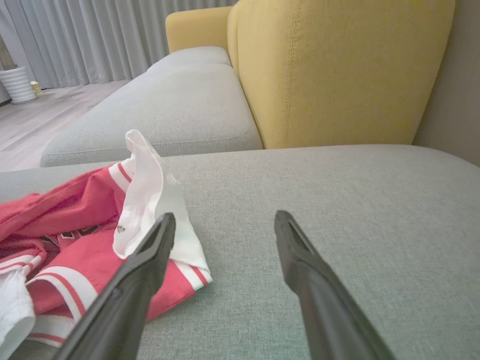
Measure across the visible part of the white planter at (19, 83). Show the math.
Physical size: about 27.1 cm
Edges: (6, 89), (29, 80)
Apparent size = sqrt((29 - 6)^2 + (89 - 80)^2) = 25 px
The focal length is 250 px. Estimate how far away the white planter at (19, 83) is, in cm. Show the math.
Depth = focal length * physical size / apparent size = 250 * 27.1 / 25 = 271.0 cm
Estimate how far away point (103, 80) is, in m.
3.512
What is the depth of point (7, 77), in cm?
271.1
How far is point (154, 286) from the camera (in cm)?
8.3
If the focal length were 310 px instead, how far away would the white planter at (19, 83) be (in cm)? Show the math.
Depth = focal length * physical size / apparent size = 310 * 27.1 / 25 = 336.0 cm
